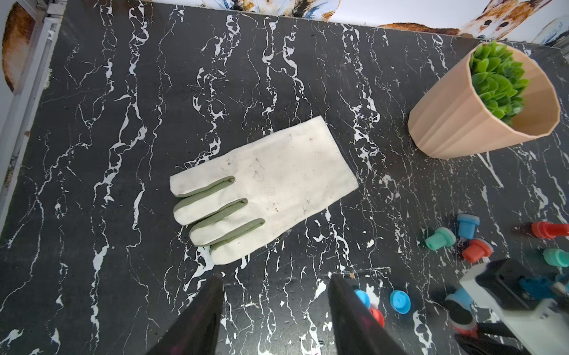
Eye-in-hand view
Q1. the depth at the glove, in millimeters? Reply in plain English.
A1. Estimated at 286 millimeters.

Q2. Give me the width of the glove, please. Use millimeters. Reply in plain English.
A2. 133 millimeters or so.

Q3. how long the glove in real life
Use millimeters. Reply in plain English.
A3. Best guess, 242 millimeters.

